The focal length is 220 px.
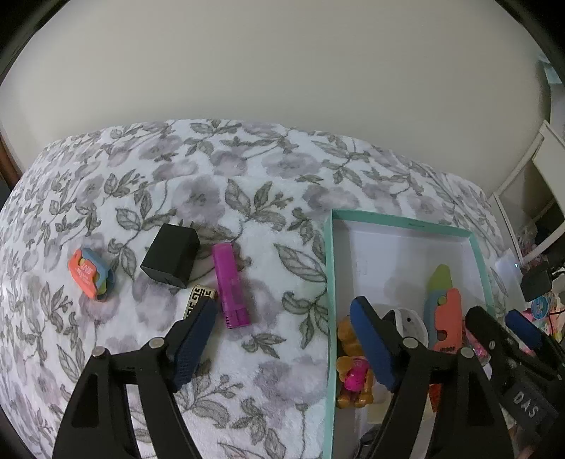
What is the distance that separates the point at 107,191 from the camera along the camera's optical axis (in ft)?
0.758

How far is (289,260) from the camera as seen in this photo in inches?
8.15

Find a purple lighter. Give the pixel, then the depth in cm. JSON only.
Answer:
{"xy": [231, 286], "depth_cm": 18.0}

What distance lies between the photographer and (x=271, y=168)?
0.267 m

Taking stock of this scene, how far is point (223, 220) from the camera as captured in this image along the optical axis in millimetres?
222

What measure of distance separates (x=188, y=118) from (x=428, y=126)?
44.4 centimetres

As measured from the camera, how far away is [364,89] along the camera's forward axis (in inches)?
10.33

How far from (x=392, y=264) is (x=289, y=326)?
0.417 feet

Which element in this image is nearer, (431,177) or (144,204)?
(144,204)

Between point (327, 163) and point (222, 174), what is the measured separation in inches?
5.62

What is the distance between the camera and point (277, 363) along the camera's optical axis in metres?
0.159

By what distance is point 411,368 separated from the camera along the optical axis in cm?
5.7

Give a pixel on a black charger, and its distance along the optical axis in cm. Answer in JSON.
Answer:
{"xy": [171, 255], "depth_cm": 16.8}

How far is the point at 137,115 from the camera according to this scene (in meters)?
0.320

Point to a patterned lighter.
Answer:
(195,296)

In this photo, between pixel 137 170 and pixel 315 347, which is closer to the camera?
pixel 315 347

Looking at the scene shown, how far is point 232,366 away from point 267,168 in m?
0.227

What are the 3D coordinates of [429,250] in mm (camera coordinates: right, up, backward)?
(184, -10, -224)

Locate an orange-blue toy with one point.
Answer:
(90,278)

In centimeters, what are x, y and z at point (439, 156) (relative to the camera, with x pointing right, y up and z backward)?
(31.3, 17.1, -31.9)

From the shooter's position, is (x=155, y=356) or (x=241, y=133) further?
(x=241, y=133)
